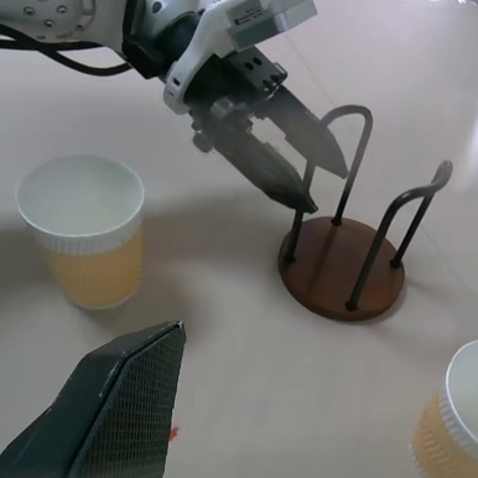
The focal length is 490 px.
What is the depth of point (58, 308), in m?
0.337
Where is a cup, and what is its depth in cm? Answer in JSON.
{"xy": [81, 203], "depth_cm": 31.1}
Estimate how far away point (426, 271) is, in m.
0.425
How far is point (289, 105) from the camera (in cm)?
33.5
